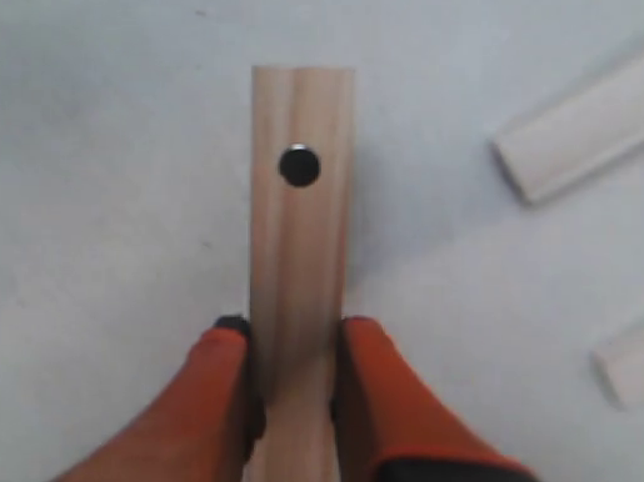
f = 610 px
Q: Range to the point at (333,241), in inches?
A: roughly 4.2 inches
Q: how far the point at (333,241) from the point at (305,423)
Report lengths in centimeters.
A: roughly 3.0 centimeters
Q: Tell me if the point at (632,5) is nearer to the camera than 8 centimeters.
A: no
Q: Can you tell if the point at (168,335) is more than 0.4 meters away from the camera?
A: no
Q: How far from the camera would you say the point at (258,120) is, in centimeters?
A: roughly 9.8 centimeters
